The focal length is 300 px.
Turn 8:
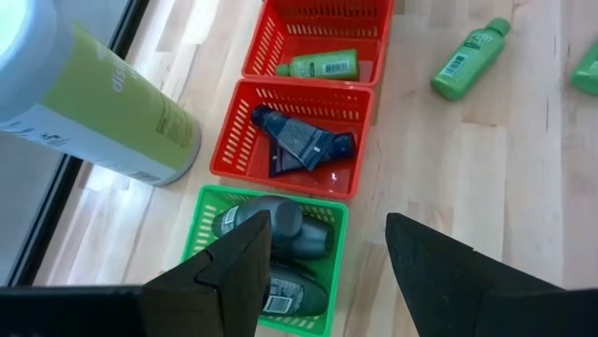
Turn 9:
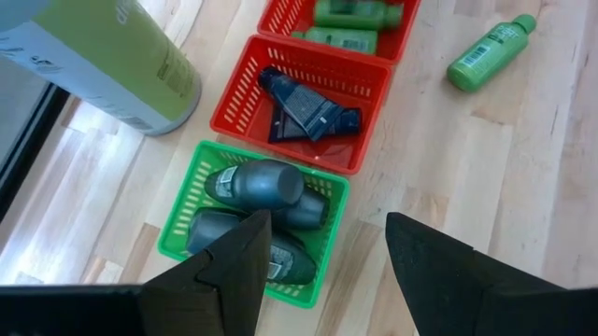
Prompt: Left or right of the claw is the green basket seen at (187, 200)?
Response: Going by the photo, left.

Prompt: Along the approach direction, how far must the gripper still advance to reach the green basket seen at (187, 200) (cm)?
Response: It's 16.6 centimetres.

